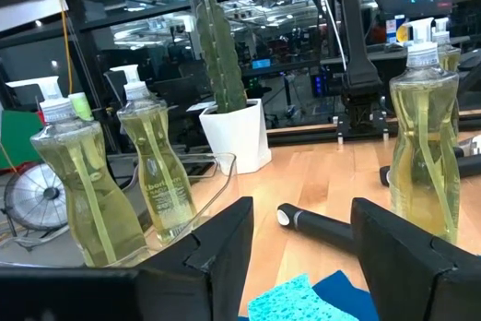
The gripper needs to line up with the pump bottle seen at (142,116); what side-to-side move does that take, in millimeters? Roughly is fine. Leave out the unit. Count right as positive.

-162

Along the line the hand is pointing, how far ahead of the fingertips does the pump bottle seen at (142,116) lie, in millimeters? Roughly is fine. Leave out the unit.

231

